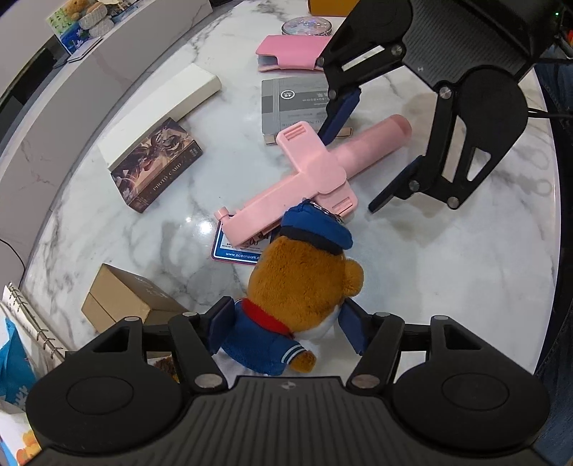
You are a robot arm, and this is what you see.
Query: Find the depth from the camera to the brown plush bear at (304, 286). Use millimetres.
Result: About 135 mm.
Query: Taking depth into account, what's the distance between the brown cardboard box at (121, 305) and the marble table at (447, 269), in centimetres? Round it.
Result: About 24 cm.
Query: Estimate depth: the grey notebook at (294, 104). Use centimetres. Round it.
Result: About 23 cm.
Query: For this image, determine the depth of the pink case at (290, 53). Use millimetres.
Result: About 248 mm.
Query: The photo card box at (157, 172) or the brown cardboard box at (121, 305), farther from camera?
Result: The photo card box.
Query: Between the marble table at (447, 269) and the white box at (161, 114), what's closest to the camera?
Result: The marble table.
